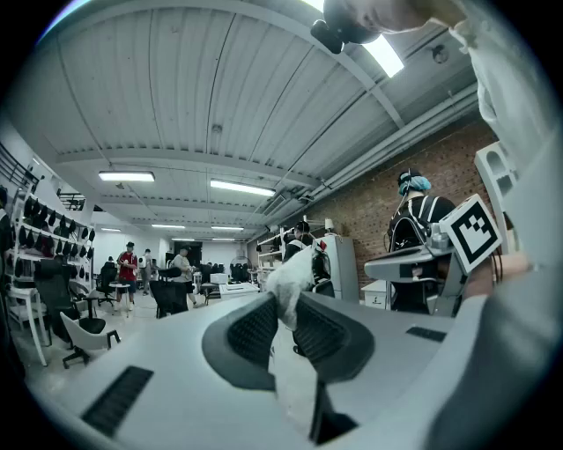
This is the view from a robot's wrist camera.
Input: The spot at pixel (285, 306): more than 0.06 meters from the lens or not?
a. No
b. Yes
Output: b.
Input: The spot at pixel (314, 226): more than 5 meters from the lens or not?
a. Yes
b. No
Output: b.
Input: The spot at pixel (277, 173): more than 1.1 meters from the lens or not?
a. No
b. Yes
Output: b.
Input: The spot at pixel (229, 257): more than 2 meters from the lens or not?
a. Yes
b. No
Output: a.
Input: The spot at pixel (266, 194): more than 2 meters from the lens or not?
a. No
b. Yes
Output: b.
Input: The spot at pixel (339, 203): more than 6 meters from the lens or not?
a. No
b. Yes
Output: a.
